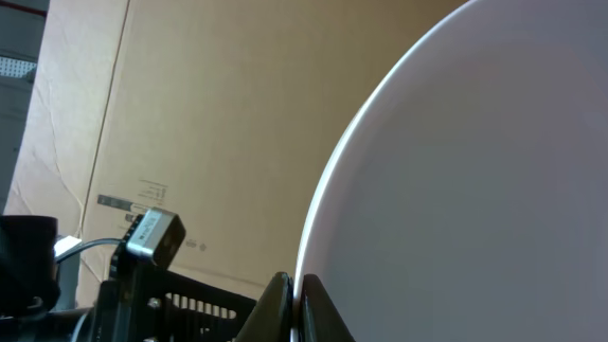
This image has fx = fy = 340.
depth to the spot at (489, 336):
0.132 meters.
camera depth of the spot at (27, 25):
2.031 meters.
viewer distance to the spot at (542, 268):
0.135 meters.
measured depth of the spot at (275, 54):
0.615 meters.
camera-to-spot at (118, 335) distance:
0.196 meters.
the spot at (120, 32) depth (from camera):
0.612 meters.
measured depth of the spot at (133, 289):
0.205 meters.
